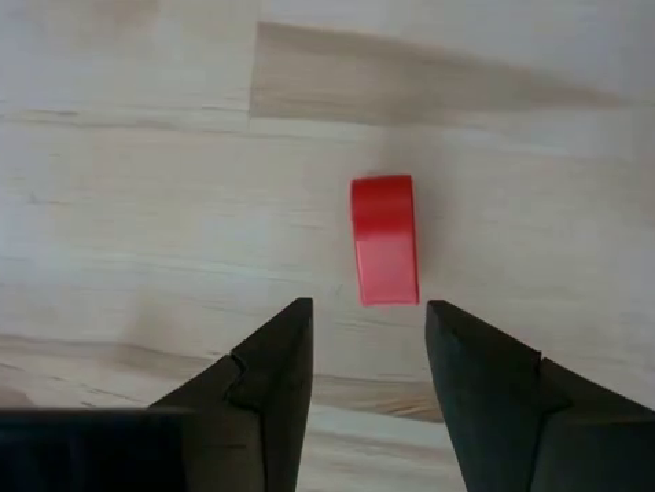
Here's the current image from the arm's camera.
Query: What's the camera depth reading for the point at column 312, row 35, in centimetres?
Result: Roughly 15.0cm.
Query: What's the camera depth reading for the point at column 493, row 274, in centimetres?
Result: Roughly 14.1cm.
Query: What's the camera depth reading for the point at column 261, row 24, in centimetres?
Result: Roughly 15.3cm.
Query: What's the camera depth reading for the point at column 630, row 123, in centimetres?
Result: Roughly 13.2cm.
